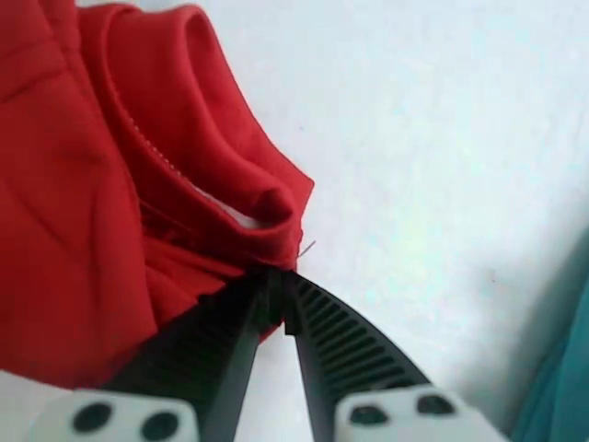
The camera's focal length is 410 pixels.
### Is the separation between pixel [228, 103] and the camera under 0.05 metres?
no

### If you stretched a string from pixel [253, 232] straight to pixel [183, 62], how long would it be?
~0.05 metres

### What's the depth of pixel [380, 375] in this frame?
~0.09 metres

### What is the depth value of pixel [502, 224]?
~0.13 metres

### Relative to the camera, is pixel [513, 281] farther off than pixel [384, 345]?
yes

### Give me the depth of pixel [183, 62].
~0.11 metres

